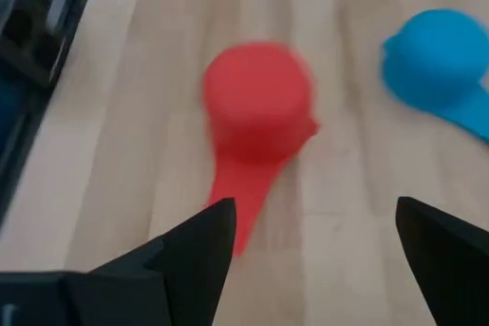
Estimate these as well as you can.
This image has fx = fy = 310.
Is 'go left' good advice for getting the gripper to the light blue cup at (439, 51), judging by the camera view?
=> no
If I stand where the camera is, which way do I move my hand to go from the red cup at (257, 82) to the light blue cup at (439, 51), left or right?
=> right
